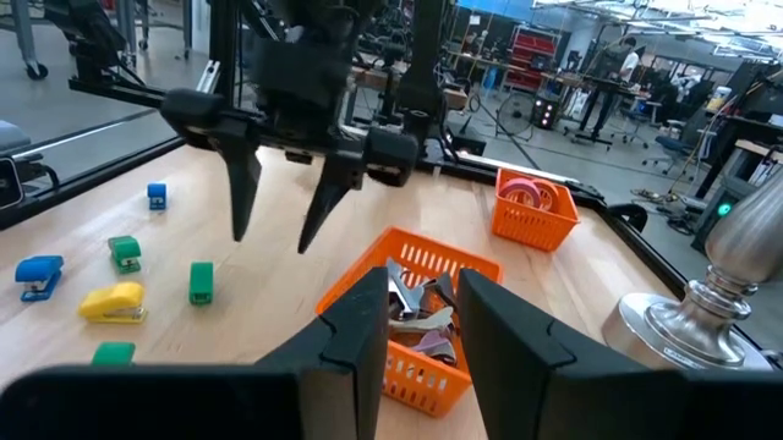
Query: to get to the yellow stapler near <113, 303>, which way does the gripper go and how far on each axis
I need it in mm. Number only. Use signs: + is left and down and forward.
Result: [+201, +94, +136]
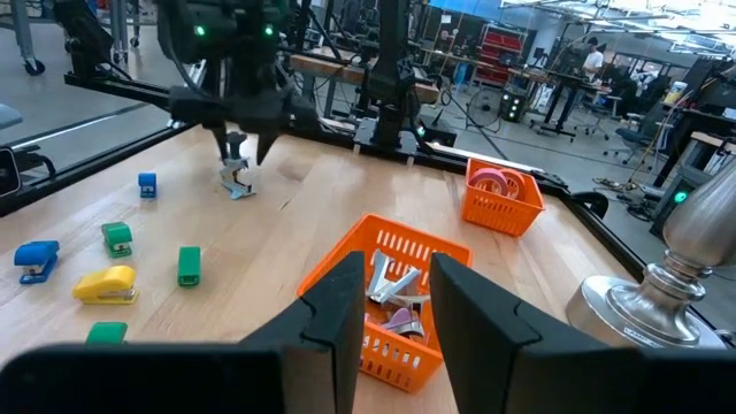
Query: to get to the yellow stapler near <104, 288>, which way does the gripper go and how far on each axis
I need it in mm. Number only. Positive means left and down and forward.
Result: [+203, +95, +136]
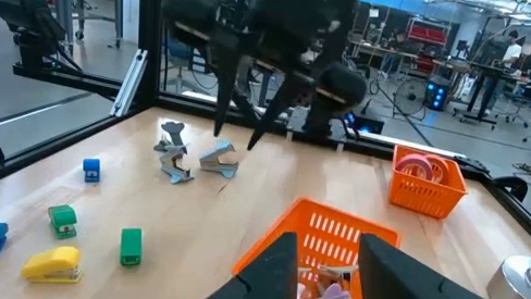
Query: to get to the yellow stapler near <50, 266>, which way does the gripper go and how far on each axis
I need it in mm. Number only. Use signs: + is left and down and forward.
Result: [+203, +95, +136]
